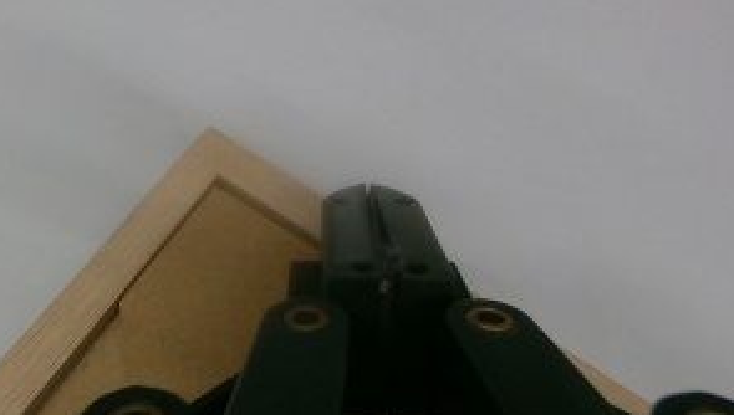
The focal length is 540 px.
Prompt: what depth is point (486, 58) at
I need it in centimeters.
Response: 18.7 centimeters.

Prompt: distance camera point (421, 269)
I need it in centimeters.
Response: 8.6 centimeters.

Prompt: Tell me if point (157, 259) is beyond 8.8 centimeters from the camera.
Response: Yes.

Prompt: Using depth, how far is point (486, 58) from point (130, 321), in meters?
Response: 0.139 meters.

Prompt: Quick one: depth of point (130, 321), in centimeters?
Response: 12.2 centimeters.

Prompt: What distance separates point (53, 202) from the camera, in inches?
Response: 5.1 inches.

